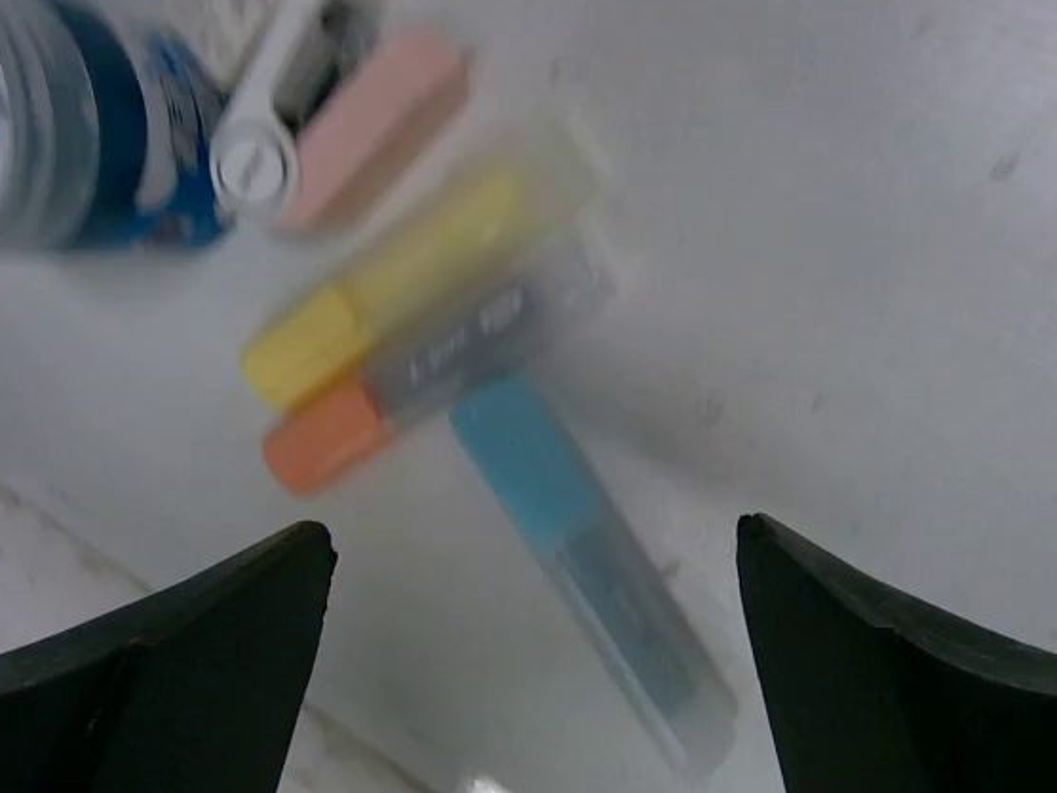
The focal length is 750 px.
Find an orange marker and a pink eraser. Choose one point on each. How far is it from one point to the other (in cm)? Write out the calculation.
Orange marker: pixel (327, 438), depth: about 20.9 cm
Pink eraser: pixel (383, 124), depth: about 17.7 cm
Offset across the image: about 7.8 cm
Depth offset = 20.9 - 17.7 = 3.2 cm
Total distance = sqrt(offset across the image^2 + depth offset^2) = sqrt(7.8^2 + 3.2^2) = 8.4 cm
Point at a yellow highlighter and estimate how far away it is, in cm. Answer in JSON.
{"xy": [394, 278], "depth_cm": 19.5}
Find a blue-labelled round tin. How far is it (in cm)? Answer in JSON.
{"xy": [33, 116], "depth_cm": 15.3}
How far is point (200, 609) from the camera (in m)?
0.10
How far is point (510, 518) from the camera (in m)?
0.19
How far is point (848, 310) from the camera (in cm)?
17.5
